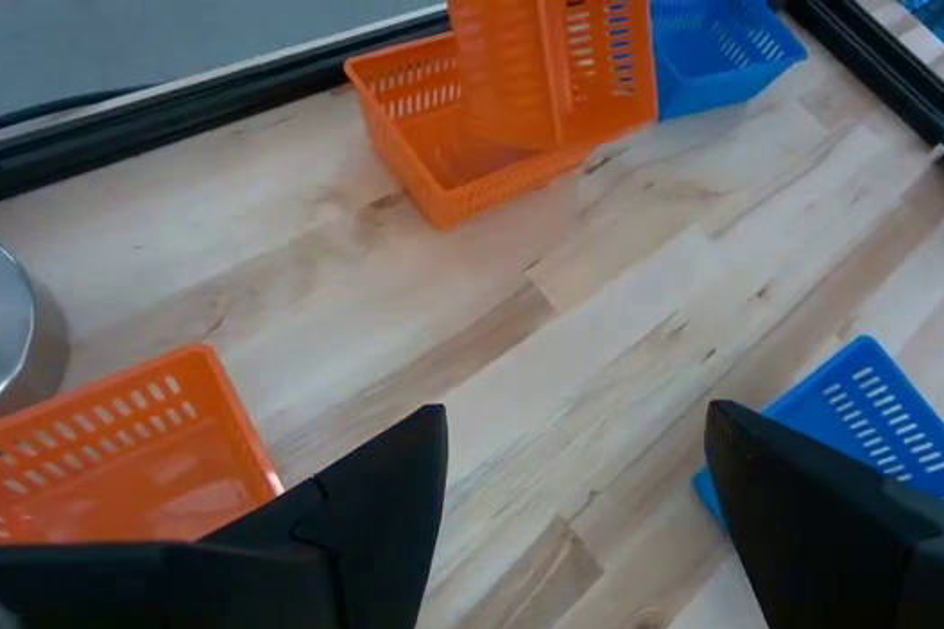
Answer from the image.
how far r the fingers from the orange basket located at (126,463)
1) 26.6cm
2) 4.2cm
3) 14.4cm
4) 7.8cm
1
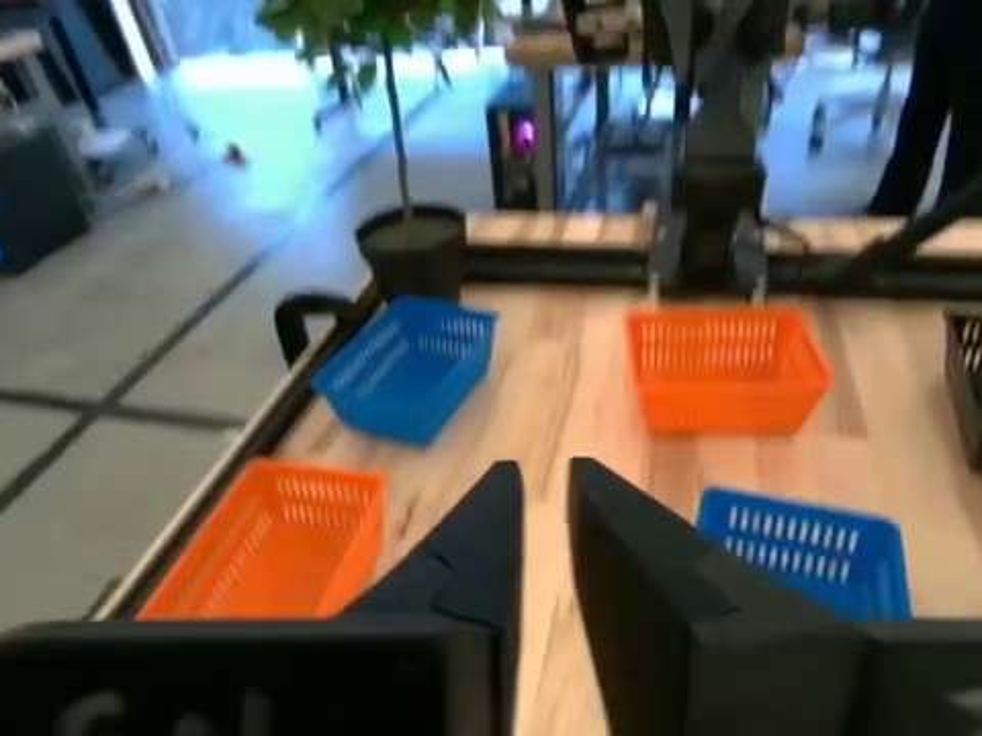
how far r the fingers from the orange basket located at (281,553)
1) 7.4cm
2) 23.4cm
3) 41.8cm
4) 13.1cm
3
